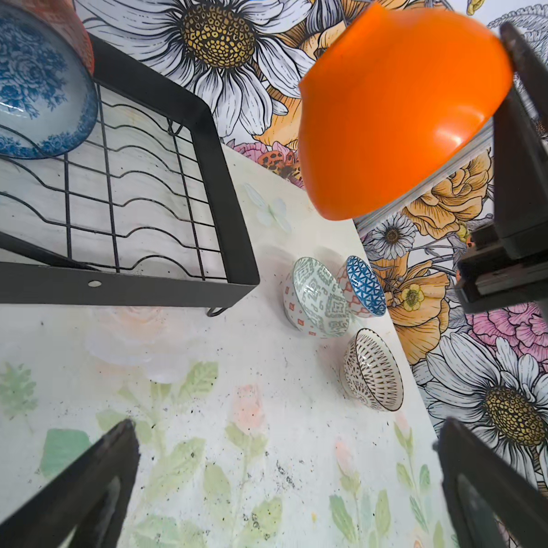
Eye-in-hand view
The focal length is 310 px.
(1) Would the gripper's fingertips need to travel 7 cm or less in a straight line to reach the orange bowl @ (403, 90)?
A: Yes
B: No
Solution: B: No
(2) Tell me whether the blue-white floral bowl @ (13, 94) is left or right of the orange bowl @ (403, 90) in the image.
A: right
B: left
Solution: B: left
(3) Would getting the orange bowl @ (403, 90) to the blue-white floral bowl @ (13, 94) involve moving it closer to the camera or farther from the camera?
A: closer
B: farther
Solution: B: farther
